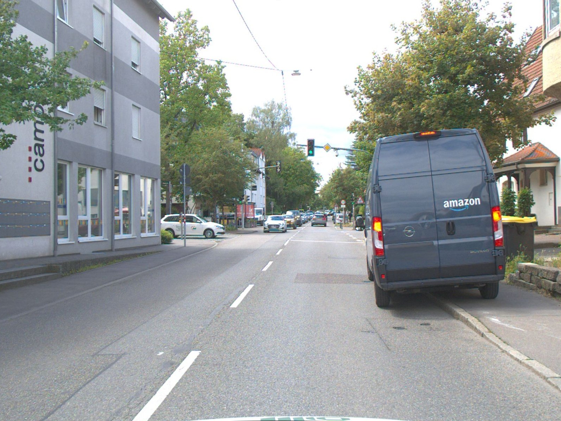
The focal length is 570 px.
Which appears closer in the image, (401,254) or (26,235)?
(401,254)

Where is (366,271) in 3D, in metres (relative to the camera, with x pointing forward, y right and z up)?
(15.87, 2.39, -1.63)

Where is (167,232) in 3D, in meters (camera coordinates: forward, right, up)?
(28.98, -5.79, -1.07)

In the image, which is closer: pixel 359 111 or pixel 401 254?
pixel 401 254

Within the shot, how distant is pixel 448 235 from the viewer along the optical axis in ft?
28.7

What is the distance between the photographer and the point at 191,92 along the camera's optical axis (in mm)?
51543

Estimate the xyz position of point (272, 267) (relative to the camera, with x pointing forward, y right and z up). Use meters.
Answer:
(16.85, -0.24, -1.61)

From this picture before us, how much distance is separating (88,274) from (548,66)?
13297mm

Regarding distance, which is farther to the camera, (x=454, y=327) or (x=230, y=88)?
(x=230, y=88)

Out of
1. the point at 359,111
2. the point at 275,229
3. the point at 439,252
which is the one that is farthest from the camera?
the point at 275,229

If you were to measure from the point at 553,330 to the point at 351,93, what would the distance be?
14.5 m

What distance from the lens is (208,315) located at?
886 cm

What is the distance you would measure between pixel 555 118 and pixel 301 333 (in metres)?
15.5

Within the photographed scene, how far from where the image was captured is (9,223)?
15.6m

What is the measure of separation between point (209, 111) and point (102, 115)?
3456 centimetres

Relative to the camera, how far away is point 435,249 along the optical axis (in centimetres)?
882

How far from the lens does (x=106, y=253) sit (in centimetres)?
2163

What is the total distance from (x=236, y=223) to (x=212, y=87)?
1295cm

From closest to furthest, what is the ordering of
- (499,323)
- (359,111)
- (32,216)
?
(499,323) → (32,216) → (359,111)

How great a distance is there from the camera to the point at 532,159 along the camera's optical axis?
26823 millimetres

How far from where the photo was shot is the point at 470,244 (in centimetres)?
870

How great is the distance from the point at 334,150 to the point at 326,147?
56 cm

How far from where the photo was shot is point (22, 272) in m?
13.2
